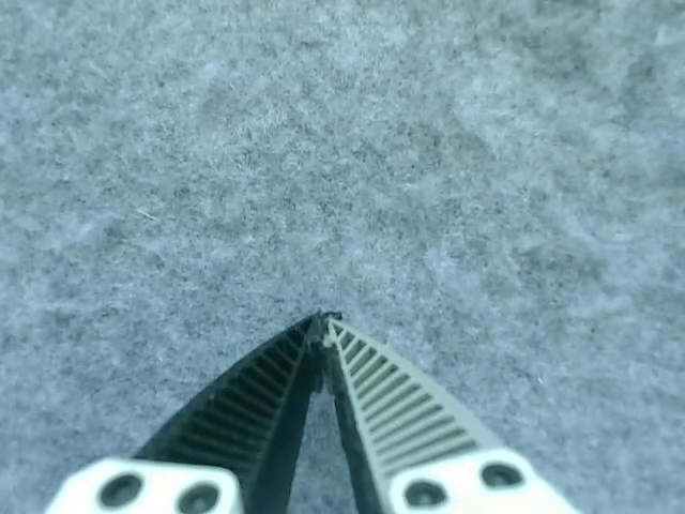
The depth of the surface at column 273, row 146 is 6 inches.
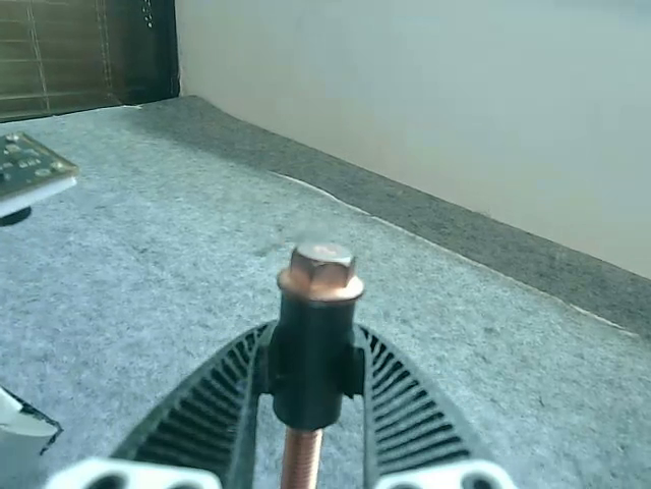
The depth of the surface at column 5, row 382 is 10 inches.
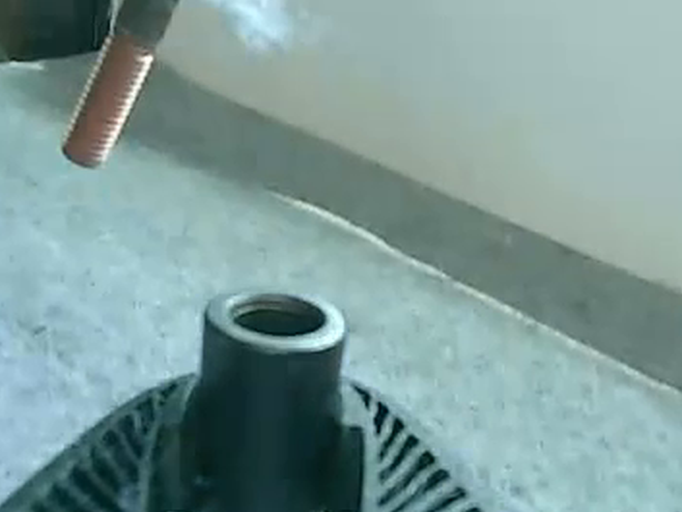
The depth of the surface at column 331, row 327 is 5 inches.
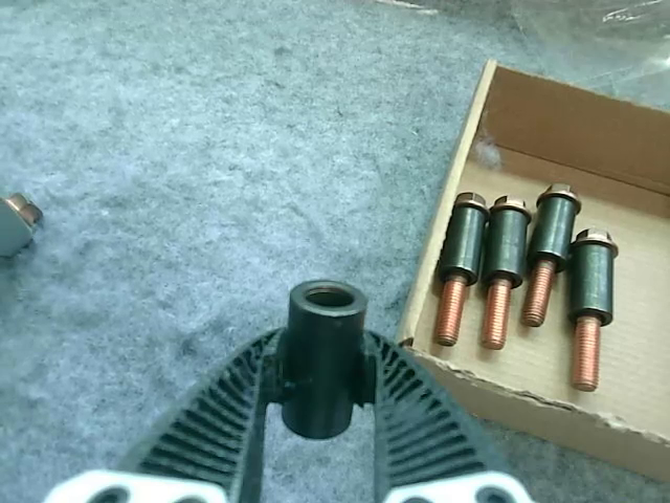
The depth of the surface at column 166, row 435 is 3 inches.
